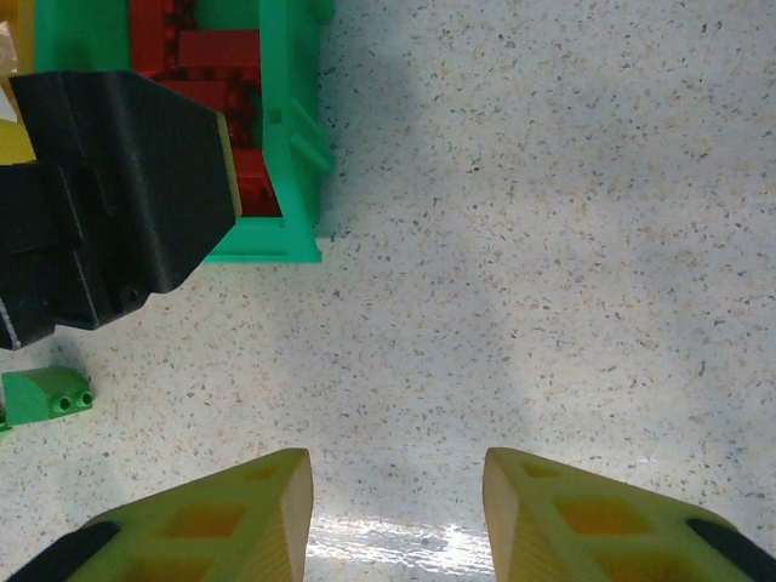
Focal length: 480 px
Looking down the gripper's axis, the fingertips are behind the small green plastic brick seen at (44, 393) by 147 millimeters.
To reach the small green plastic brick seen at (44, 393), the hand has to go left.
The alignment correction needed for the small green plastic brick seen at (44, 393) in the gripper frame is 200 millimeters to the left and 97 millimeters down.
